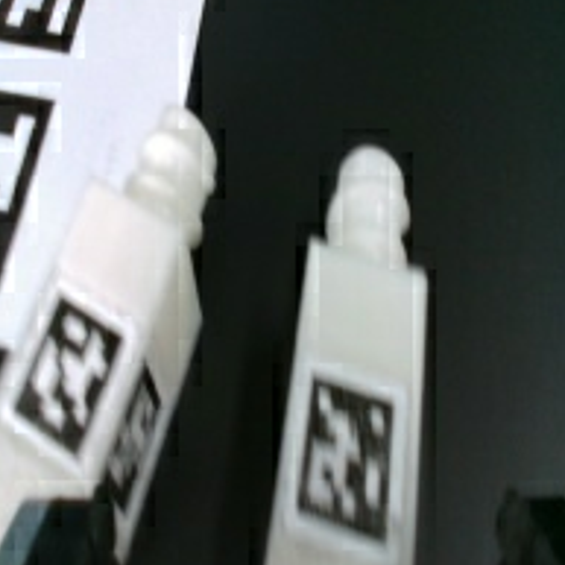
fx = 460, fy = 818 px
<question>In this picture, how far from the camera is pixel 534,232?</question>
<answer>150 millimeters</answer>
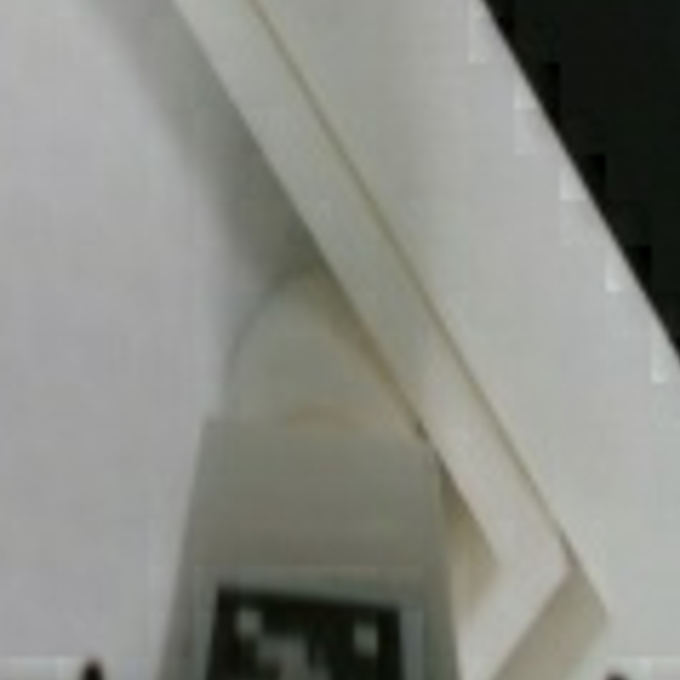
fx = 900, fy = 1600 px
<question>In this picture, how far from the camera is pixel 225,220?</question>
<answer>147 millimeters</answer>
